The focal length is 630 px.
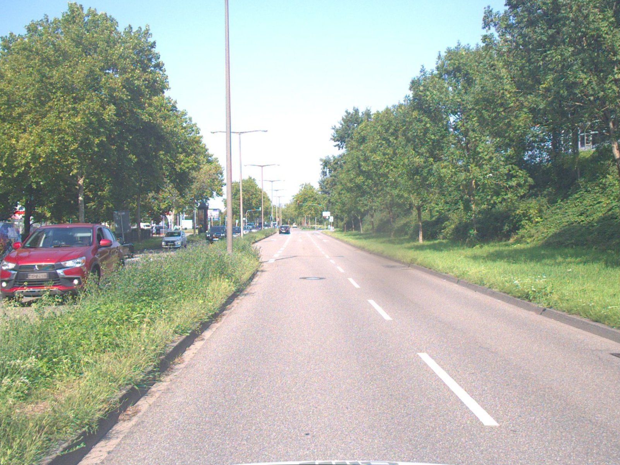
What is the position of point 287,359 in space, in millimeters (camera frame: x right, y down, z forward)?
(-268, 1430, 7396)

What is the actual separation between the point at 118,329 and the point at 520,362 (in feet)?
15.5

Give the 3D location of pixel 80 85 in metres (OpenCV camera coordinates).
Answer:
(-13.52, -8.23, 36.95)

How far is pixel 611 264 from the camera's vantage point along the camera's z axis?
16829 millimetres

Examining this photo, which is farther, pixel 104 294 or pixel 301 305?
pixel 301 305

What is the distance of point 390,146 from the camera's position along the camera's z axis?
4795 centimetres

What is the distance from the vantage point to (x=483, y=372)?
683cm

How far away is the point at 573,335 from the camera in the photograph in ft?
30.6

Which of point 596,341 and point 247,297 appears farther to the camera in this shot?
point 247,297

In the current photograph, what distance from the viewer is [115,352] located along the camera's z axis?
21.0 feet

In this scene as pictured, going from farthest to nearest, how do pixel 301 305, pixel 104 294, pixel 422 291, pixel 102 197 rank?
pixel 102 197 → pixel 422 291 → pixel 301 305 → pixel 104 294

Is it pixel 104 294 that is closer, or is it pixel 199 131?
pixel 104 294

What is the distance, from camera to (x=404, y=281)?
18.8 metres

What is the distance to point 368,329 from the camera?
9547 millimetres

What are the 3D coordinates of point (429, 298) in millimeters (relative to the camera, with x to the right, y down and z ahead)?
(2737, 1430, 14294)

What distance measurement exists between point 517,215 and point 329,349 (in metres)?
28.3

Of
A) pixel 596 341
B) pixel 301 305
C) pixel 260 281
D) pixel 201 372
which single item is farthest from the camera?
pixel 260 281

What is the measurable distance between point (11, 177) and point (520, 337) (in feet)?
114

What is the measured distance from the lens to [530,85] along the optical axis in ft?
59.2

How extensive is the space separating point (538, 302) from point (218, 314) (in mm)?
6264

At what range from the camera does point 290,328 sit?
9758 mm

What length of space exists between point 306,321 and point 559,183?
32.5 m

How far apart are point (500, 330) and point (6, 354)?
7.17m
